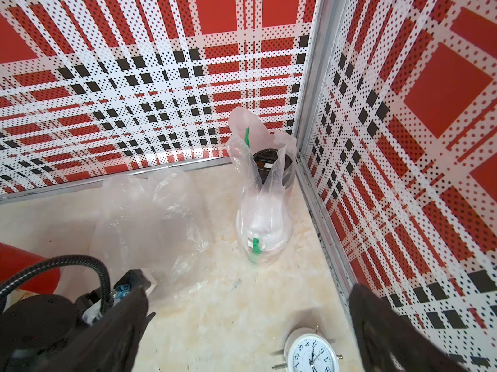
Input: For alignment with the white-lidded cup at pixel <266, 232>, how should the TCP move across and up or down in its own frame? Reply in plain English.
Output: The gripper should go 2.8 centimeters to the right and 9.5 centimeters down.
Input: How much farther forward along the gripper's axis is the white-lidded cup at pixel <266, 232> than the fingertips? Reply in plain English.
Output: 16.4 centimeters forward.
